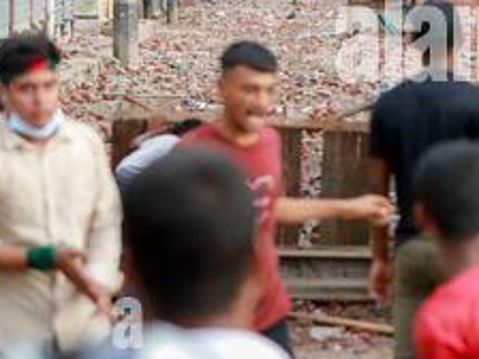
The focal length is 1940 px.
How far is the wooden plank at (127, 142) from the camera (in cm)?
975.0
